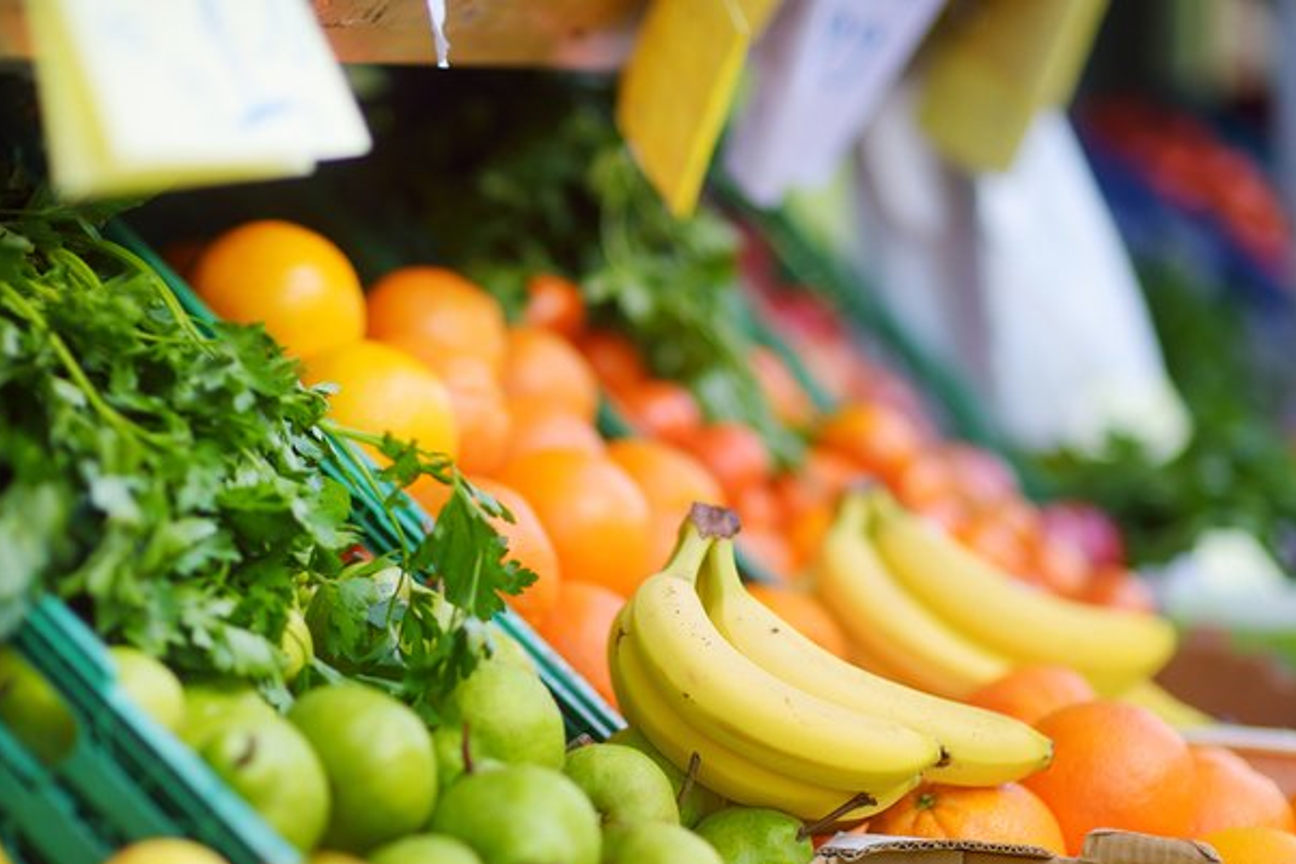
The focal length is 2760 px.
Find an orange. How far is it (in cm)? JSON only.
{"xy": [973, 817], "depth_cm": 127.6}
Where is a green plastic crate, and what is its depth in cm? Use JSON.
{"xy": [412, 531], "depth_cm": 131.5}
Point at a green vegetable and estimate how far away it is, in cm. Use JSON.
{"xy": [89, 440], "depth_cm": 106.6}
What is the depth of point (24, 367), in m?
1.06
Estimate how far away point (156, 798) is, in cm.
102.1
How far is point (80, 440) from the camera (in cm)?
106.4
